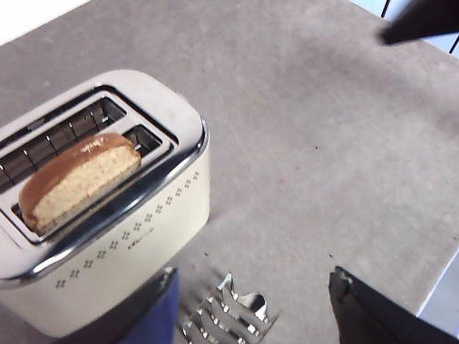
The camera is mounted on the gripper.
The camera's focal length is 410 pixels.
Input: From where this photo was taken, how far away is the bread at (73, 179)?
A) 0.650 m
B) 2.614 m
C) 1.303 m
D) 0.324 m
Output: D)
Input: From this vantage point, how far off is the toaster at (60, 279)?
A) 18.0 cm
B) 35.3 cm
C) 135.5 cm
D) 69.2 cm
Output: B)
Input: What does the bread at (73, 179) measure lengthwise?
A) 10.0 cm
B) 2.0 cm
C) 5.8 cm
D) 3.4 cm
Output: A)
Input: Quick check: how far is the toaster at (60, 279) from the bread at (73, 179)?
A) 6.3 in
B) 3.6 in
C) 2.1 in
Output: B)
